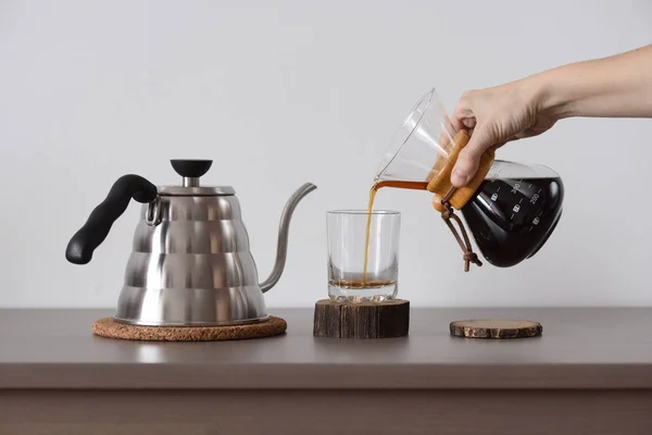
how wide would u say the drinking glass is
About 0.08 meters across.
Is the gooseneck kettle more than 0.13 meters in width? (yes/no)
Yes.
how big is the round cork trivet at (188, 331) lengthwise
I'd put the round cork trivet at (188, 331) at 0.21 meters.
Please estimate the real-world length of the glass coffee carafe, taking its longest visible dimension.
Approximately 0.20 meters.
Compute the real length of the kettle base.
Approximately 0.17 meters.
